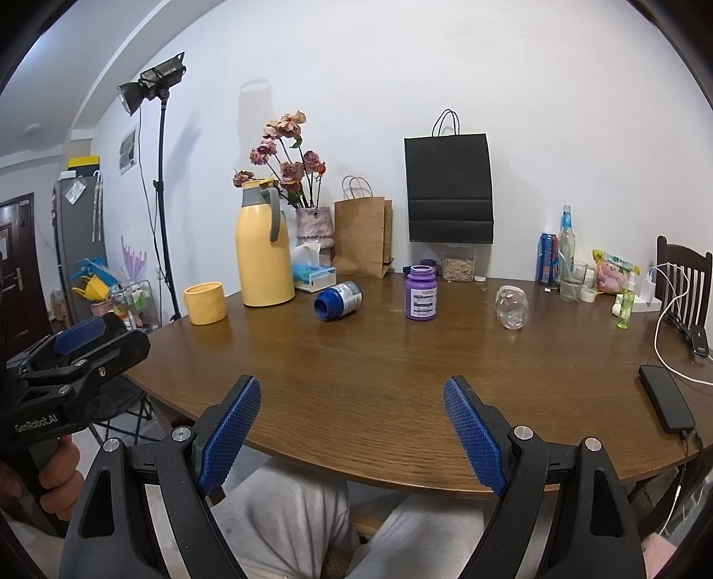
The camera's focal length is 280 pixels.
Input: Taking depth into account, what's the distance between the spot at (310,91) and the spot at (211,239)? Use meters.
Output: roughly 0.839 meters
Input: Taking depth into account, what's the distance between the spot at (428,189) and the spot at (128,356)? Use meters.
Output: roughly 0.778 meters
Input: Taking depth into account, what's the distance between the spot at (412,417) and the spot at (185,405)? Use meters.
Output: roughly 0.279 meters
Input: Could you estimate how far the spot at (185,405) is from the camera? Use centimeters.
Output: That's 28.6 centimeters.
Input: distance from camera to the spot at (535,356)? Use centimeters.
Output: Looks like 35.3 centimeters.
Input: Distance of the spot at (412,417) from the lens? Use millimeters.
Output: 269 millimeters from the camera.
